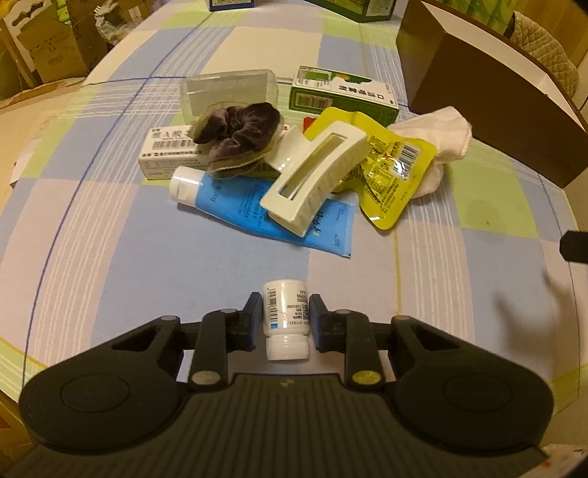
Prompt: Tell me if point (x=335, y=139) is beyond 0.082 m from the camera.
Response: yes

Prompt: Which is closer to where the photo was taken from, point (x=117, y=129) or point (x=143, y=244)? Use a full sentence.
Response: Of point (x=117, y=129) and point (x=143, y=244), the one in front from the camera's view is point (x=143, y=244).

Prompt: Could you estimate how far point (x=475, y=149) is from the camera? Use a full sentence.
Response: In this image, the depth of point (x=475, y=149) is roughly 0.285 m.

Prompt: What's the range from the camera to point (x=319, y=253)? Tell me briefly.
Response: The z-distance from the camera to point (x=319, y=253) is 0.201 m.

Prompt: Quick one: depth of point (x=358, y=10)? Tell me briefly.
Response: The picture puts point (x=358, y=10) at a depth of 0.401 m.

Prompt: Range to point (x=251, y=196)? Tell me briefly.
Response: The depth of point (x=251, y=196) is 0.195 m.

Prompt: Give an estimate of the distance between point (x=335, y=139) and point (x=475, y=149). Use a full sentence.
Response: Measured in 3D, the distance from point (x=335, y=139) to point (x=475, y=149) is 0.236 m.

